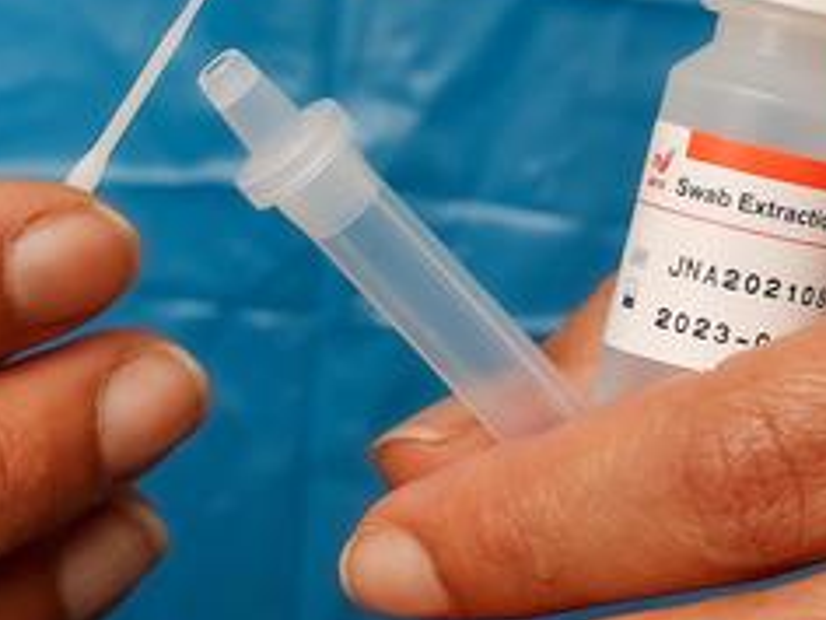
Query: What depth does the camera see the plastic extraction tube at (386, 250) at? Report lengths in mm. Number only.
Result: 311
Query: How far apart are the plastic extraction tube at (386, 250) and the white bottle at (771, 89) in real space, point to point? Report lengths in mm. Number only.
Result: 42
